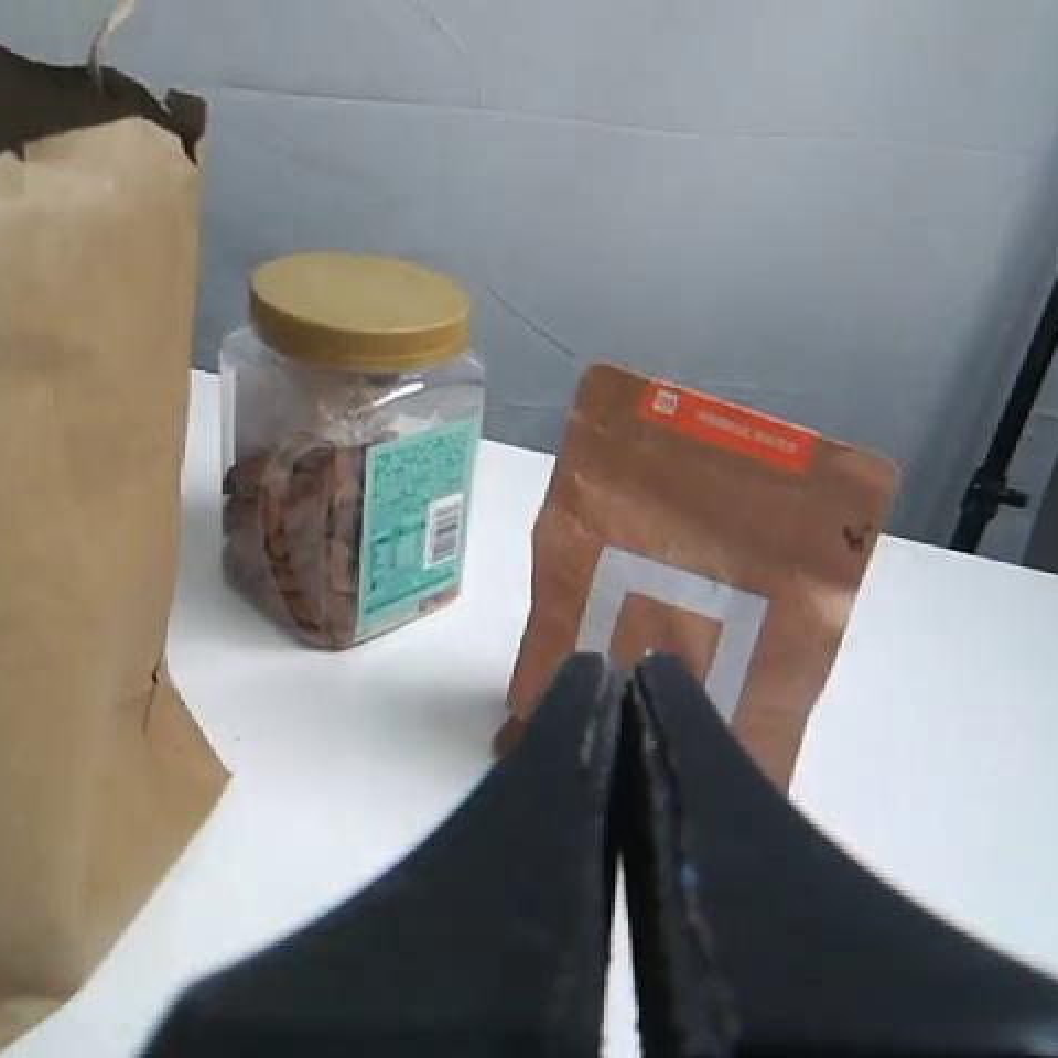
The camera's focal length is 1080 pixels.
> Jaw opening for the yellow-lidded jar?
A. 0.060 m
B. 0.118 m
B.
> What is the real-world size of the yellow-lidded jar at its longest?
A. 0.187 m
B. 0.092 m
A.
